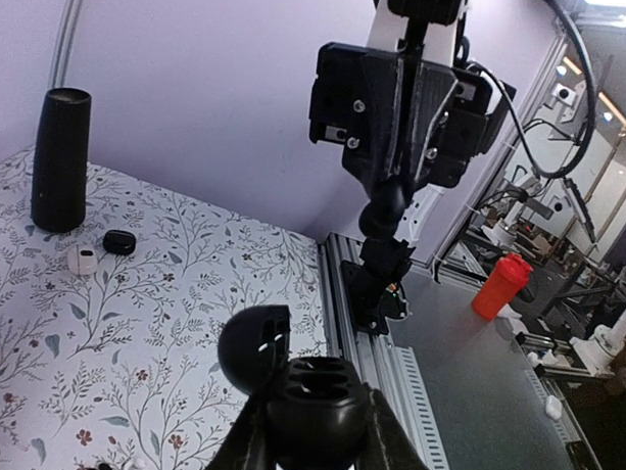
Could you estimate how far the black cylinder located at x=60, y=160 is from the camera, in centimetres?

The camera is 39.5 centimetres from the black cylinder located at x=60, y=160.

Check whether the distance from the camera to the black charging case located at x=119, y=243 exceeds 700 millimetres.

no

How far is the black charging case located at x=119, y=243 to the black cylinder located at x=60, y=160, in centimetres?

~15.5 centimetres

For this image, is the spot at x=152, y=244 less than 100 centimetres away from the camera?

yes

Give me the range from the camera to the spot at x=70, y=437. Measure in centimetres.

24.3 centimetres.

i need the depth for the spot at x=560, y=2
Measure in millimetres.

That's 528 millimetres.

